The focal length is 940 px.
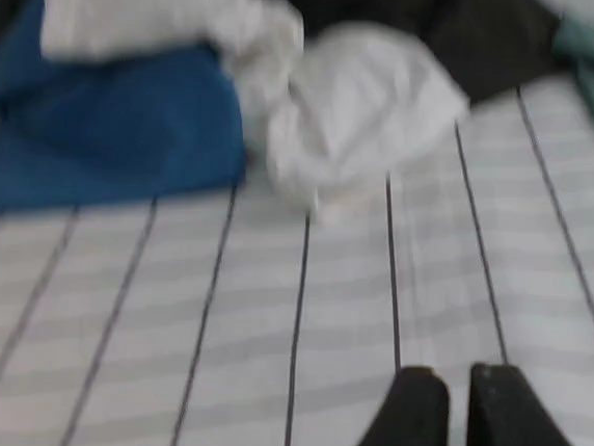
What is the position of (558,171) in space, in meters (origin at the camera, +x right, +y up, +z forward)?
(0.154, 0.031, 0.539)

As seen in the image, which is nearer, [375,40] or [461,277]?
[461,277]

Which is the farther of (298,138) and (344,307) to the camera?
(298,138)

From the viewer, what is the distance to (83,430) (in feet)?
1.379

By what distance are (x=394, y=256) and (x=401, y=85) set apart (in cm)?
15.2

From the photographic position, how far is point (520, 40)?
0.651 meters

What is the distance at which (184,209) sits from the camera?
1.907ft

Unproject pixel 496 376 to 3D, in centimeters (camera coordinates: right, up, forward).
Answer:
(2.3, -1.8, 10.9)

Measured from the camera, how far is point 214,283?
0.506 m

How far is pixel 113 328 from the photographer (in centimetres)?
48.4

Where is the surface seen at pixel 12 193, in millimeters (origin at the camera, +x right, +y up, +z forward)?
(-173, 18, 616)

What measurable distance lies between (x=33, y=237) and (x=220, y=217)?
0.360 feet

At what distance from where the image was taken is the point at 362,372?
16.43 inches

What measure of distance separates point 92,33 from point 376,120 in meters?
0.188

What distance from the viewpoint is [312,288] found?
18.96 inches

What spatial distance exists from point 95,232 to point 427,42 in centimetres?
25.0

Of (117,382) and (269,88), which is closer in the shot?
(117,382)

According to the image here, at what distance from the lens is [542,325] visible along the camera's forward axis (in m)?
0.418

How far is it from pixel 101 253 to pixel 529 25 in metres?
0.331

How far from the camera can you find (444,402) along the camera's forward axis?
103mm

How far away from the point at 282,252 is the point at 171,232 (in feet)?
0.249
